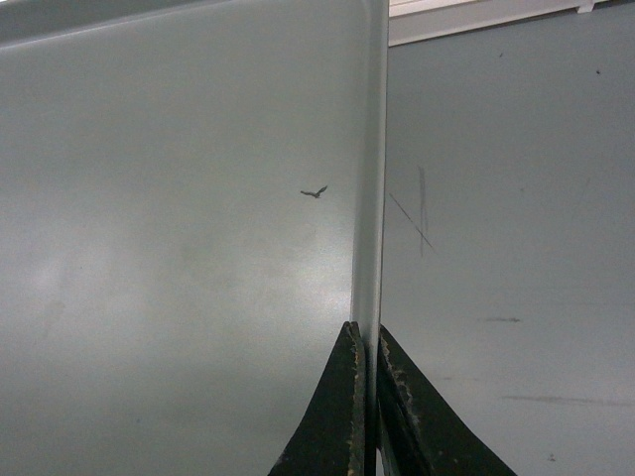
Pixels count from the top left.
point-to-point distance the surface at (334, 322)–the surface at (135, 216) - 8.1 cm
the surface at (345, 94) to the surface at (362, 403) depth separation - 6.4 cm
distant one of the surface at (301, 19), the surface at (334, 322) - The surface at (301, 19)
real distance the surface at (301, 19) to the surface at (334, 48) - 2.2 cm
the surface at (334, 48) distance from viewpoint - 14.7 cm
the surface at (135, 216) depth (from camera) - 13.9 cm
